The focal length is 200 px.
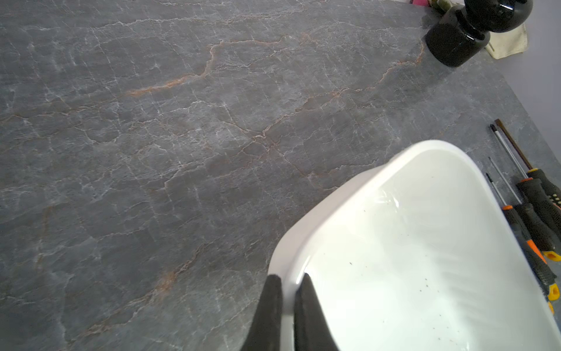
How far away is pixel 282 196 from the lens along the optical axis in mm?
200

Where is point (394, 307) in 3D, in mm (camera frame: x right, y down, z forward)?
(104, 115, 180)

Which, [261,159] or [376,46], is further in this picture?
[376,46]

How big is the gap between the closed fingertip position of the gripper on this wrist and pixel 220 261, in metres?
0.090

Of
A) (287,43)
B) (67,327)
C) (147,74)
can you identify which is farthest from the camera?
(287,43)

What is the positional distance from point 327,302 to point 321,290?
11 millimetres

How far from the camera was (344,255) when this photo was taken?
0.542 ft

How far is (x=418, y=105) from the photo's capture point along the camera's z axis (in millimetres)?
310

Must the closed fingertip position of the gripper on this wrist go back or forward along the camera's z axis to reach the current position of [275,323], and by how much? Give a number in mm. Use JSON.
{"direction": "back", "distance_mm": 32}

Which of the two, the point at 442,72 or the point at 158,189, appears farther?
the point at 442,72

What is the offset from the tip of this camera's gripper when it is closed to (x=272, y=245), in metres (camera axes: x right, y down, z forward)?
(-0.009, 0.012, 0.086)

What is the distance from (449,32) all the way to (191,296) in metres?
0.529

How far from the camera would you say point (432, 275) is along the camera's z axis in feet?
0.635

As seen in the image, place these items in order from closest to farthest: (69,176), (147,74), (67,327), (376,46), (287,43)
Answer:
(67,327), (69,176), (147,74), (287,43), (376,46)

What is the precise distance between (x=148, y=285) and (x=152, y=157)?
9.8 cm

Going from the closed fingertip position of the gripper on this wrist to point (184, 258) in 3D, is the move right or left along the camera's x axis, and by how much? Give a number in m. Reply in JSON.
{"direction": "left", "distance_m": 0.079}

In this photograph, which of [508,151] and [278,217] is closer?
[278,217]

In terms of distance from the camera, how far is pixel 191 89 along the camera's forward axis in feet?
0.682

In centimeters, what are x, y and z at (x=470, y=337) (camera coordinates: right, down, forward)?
(18.1, 14.7, 18.7)

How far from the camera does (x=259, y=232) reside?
182mm

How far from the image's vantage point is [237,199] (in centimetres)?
18.6

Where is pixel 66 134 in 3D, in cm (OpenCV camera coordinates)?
(-18.0, -3.0, 16.3)

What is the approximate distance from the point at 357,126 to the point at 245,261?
203mm

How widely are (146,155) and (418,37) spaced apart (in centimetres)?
49.3

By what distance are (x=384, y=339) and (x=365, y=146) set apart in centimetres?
18.8

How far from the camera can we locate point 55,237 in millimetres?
142

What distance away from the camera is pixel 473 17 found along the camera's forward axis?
328 millimetres
